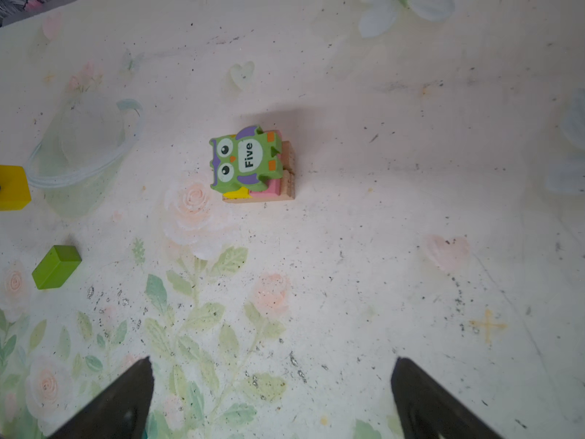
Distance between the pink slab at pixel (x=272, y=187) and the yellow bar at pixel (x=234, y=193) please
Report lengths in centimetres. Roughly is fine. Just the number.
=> 4
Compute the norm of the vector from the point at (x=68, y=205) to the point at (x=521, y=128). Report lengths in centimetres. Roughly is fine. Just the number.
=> 58
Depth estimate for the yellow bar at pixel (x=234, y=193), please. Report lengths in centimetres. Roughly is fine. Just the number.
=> 25
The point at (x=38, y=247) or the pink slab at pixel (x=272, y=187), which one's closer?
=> pink slab at pixel (x=272, y=187)
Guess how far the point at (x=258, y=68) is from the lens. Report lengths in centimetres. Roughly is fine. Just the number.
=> 31
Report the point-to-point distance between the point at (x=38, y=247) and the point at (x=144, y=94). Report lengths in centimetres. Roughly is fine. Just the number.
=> 30
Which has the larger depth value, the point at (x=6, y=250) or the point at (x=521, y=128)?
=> point at (x=6, y=250)
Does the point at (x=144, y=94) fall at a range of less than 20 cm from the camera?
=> no
